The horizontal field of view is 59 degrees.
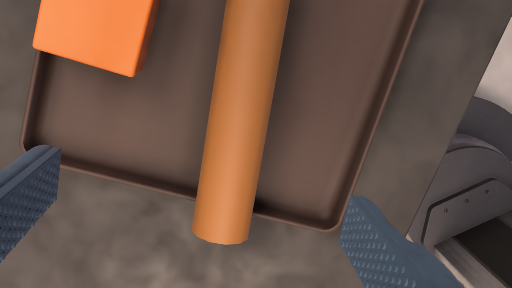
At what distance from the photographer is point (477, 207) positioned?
102.0 cm

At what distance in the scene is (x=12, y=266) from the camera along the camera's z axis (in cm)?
28.4

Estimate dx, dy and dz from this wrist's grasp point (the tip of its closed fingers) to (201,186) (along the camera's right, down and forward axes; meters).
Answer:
(-0.007, -0.002, 0.034)

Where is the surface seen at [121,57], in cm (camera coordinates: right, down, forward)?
(-6.6, -4.3, 22.5)

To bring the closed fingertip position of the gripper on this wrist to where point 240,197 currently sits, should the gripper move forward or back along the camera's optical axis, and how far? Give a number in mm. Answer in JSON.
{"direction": "forward", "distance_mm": 29}

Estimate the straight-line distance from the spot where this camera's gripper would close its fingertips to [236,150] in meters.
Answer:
0.03

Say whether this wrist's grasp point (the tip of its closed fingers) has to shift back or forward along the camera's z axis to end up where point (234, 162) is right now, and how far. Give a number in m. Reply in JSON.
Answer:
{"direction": "forward", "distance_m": 0.023}

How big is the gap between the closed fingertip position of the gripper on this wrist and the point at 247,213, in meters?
0.04

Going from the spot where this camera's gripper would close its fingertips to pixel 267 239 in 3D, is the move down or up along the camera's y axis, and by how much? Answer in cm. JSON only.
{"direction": "down", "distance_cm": 3.8}

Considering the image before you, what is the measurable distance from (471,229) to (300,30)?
0.93 meters

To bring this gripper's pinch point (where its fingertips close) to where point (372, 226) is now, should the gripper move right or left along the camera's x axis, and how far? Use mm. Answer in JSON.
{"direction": "right", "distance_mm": 68}

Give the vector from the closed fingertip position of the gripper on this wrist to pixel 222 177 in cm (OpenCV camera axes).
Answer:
(0.5, -0.7, 2.5)

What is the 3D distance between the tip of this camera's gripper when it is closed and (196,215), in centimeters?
4.2

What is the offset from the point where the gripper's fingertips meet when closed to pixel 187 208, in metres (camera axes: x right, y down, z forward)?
(-0.021, 0.016, 0.079)

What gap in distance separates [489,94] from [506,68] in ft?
0.23

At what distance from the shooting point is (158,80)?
25.9 centimetres

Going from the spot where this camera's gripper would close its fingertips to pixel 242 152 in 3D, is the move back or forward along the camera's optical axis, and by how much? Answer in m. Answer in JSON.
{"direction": "forward", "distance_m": 0.023}

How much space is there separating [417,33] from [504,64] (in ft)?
3.22

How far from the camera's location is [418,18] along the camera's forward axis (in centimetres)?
26.6

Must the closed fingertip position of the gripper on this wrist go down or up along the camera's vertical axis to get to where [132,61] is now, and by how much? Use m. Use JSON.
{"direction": "up", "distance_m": 0.065}
